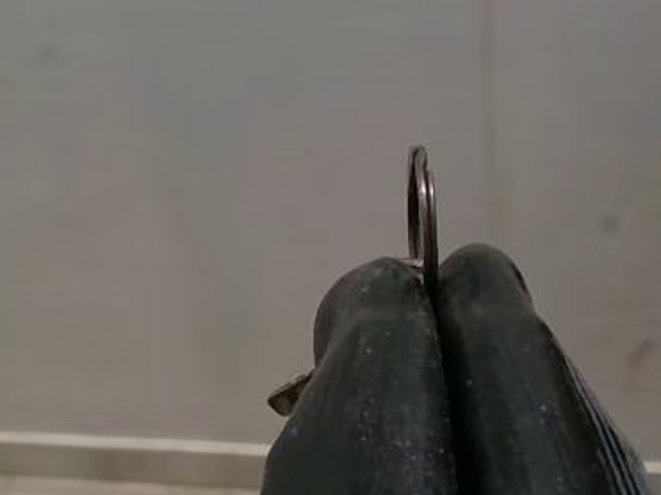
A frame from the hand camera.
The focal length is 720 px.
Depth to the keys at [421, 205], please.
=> Roughly 11.5 cm
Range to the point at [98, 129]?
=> Roughly 81.7 cm
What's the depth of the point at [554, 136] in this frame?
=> Roughly 75.3 cm
